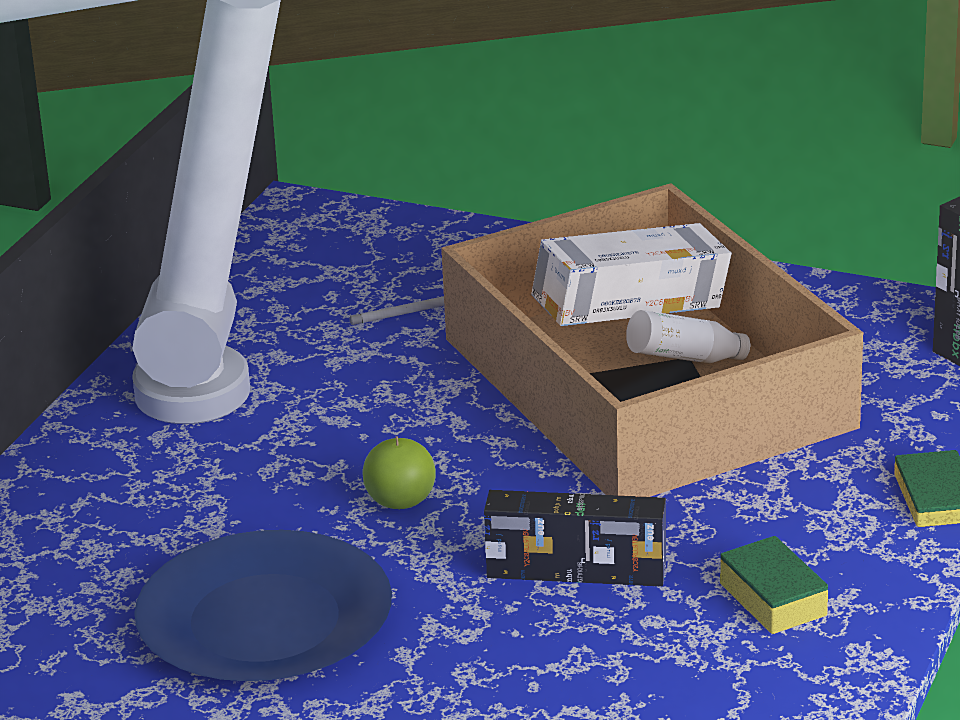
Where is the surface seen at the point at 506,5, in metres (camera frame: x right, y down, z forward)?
(0.051, -0.683, 5.562)

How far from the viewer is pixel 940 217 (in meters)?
3.158

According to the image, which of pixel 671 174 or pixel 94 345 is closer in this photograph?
pixel 94 345

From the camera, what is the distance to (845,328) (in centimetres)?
306.8

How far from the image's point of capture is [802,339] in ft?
10.367

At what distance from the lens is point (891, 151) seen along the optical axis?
5.124 meters

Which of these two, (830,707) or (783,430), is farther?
(783,430)

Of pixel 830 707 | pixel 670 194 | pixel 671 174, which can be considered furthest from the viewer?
pixel 671 174

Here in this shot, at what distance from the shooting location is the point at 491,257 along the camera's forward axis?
3279mm

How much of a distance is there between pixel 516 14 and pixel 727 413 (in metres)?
2.664

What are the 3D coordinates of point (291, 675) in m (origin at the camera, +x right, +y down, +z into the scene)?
(-0.179, 0.300, 2.744)

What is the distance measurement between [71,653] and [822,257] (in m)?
2.251

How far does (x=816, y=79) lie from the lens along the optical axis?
5.387 metres

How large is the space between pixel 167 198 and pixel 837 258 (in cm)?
169.3

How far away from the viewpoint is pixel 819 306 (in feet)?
10.196

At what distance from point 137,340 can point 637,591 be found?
0.641 metres

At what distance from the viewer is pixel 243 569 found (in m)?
2.923
